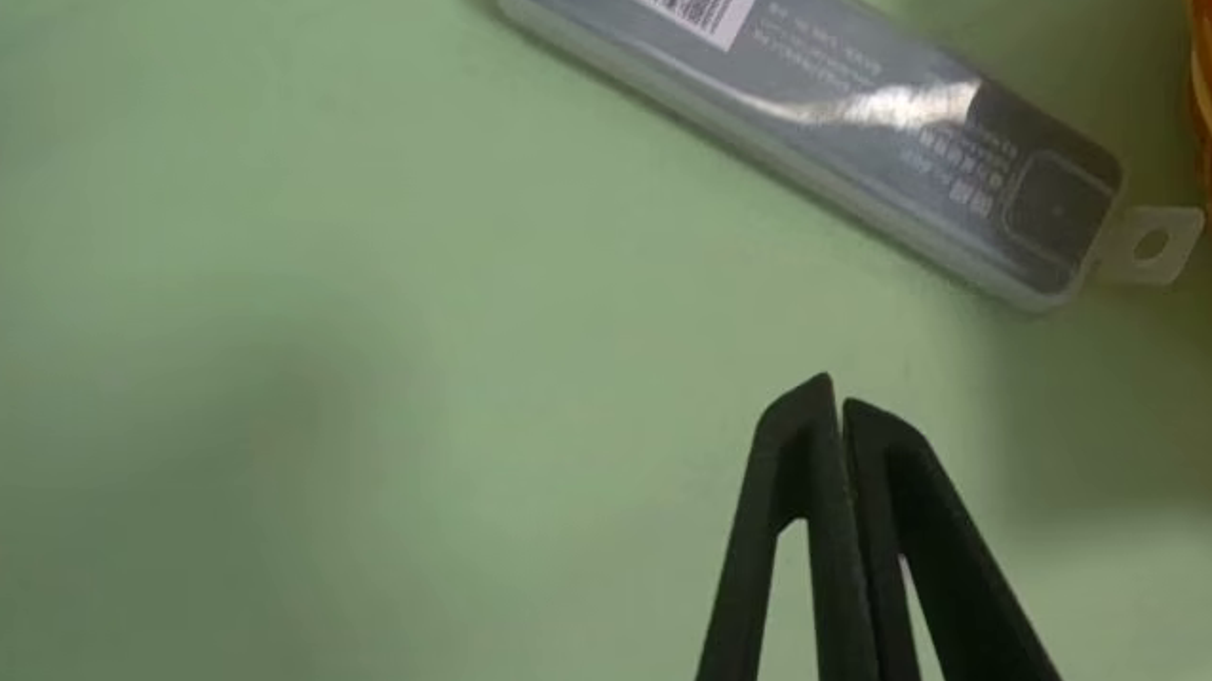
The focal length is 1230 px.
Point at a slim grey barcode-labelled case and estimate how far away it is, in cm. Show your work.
Pixel: (832, 94)
Opposite edges: (793, 184), (888, 19)
Apparent span = √((888 − 793)² + (184 − 19)²) = 190 px
Real span ≈ 3.6 cm
Distance = focal length × real span / apparent span = 1230 × 3.6 / 190 = 23.3 cm
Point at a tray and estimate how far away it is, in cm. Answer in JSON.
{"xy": [90, 537], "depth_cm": 22.2}
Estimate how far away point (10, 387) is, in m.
0.220
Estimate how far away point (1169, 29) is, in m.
0.259
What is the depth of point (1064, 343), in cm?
25.5
